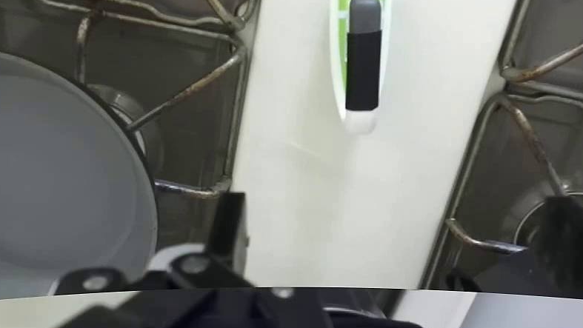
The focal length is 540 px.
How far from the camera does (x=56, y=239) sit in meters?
0.41

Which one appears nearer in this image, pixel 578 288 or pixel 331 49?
pixel 578 288

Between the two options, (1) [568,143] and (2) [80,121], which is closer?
(2) [80,121]

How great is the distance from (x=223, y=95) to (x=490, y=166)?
0.680ft

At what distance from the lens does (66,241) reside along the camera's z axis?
1.330 ft

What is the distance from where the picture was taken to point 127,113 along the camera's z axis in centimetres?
42.1

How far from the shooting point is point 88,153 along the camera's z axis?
0.37 metres

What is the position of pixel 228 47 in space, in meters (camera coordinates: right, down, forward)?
(-0.045, -0.084, 0.390)

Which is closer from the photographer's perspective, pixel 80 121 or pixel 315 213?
pixel 80 121

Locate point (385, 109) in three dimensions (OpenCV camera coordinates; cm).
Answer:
(6.8, -4.0, 39.4)

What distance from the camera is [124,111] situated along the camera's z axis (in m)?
0.42

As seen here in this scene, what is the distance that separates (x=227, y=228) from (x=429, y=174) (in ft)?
0.99

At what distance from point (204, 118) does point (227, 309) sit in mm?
327

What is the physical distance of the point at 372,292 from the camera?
452mm

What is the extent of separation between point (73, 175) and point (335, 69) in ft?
0.65

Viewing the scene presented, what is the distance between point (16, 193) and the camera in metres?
0.40

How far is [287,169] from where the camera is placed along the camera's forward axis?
41.6 cm

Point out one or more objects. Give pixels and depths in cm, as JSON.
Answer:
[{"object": "stove", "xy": [321, 207], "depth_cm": 42.7}, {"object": "skillet", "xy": [4, 170], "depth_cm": 38.9}]
